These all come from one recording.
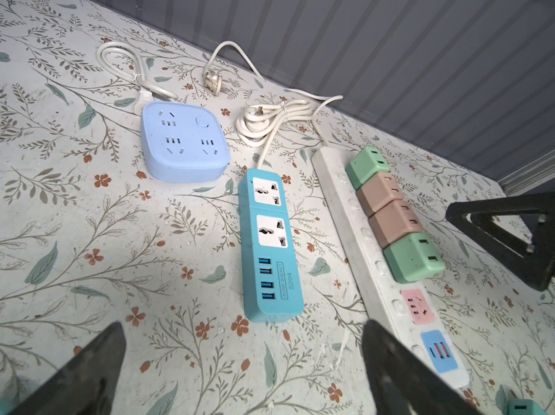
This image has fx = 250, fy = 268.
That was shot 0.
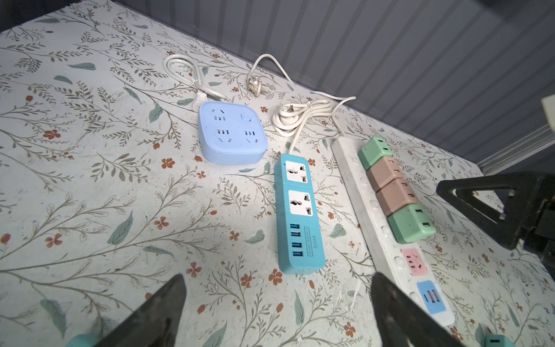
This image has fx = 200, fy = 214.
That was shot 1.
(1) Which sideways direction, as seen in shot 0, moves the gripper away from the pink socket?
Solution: Left
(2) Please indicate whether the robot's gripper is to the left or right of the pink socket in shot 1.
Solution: Left
